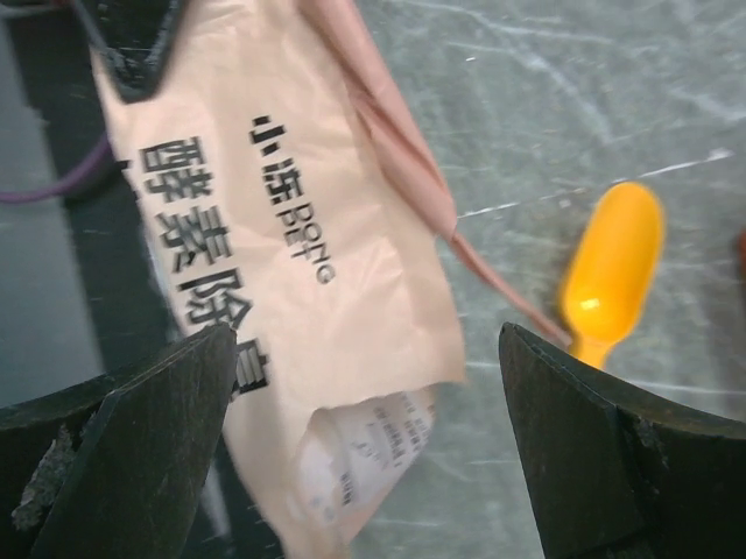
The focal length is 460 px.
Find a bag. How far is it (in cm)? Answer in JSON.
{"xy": [283, 174], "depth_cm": 17.9}
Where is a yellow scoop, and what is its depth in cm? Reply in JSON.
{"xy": [612, 268], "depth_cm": 34.6}
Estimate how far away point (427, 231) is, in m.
0.194
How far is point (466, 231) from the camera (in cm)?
36.8
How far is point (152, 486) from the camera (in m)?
0.096
